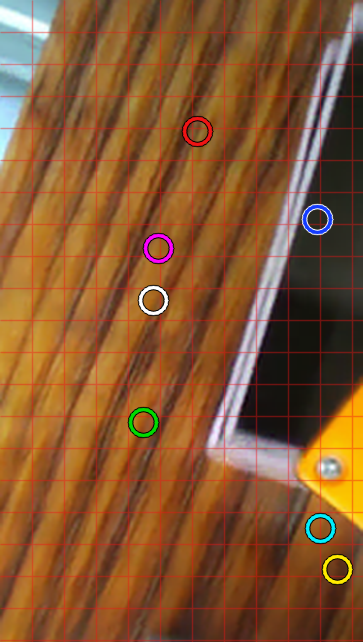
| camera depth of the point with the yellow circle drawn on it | 17 in |
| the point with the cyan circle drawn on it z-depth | 17 in |
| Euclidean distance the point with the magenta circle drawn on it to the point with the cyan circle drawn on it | 5 in |
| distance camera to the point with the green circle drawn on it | 17 in |
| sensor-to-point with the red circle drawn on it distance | 17 in |
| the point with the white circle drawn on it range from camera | 17 in |
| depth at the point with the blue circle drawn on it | 17 in |
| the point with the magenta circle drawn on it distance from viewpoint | 17 in |
